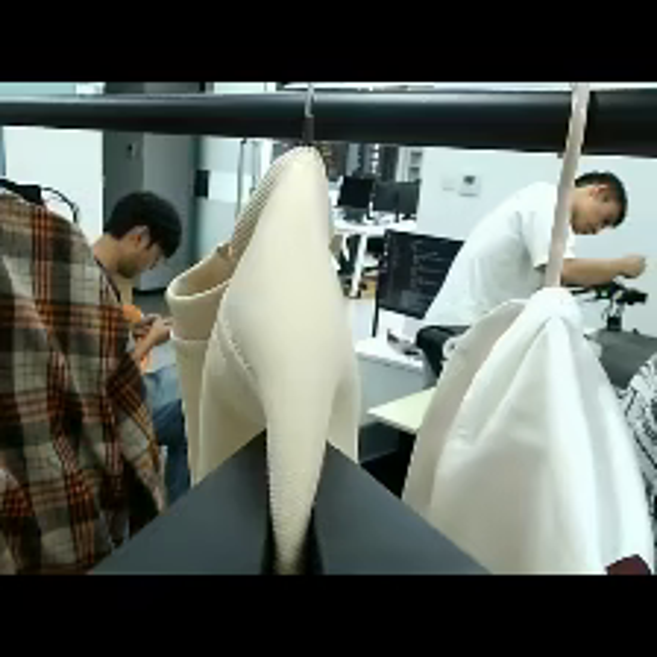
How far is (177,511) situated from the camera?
0.166m
